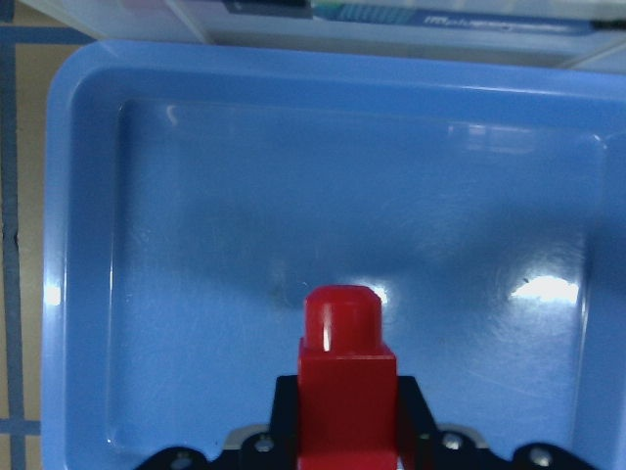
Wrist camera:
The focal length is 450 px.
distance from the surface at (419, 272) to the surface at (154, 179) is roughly 17 cm
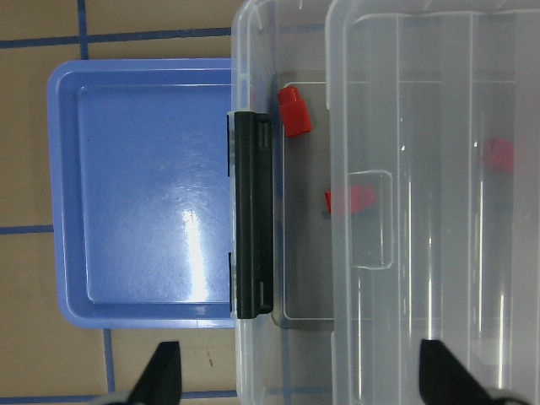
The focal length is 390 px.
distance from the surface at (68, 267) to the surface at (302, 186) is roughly 31 cm
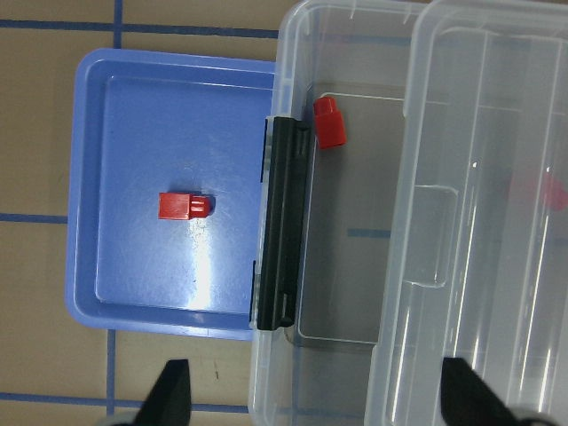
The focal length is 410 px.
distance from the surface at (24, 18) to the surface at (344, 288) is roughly 52 cm
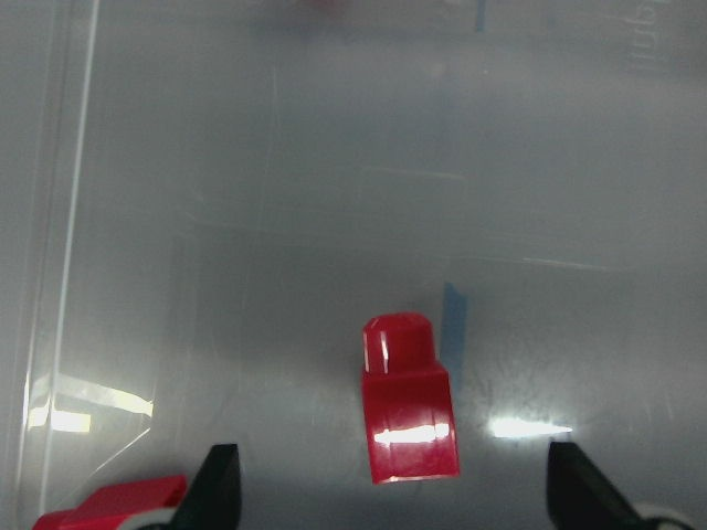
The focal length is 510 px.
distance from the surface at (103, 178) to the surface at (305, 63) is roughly 10 cm
